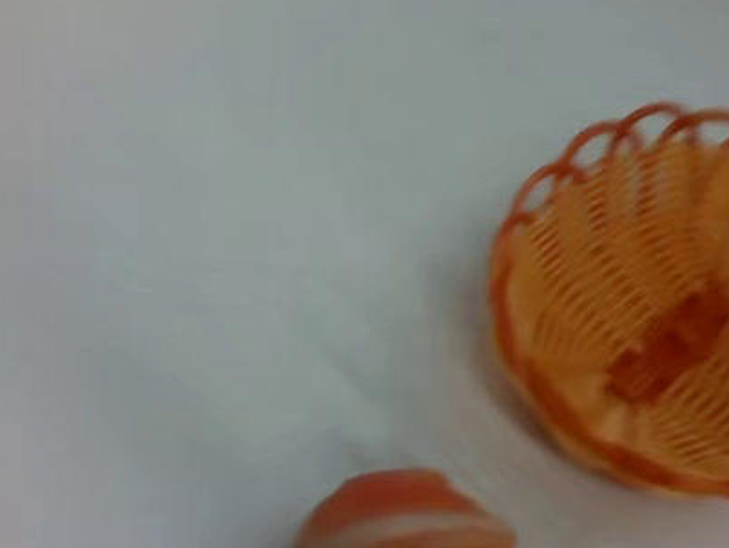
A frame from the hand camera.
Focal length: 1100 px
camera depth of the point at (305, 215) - 14 in
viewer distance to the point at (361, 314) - 13 in
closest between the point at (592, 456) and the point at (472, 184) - the point at (592, 456)
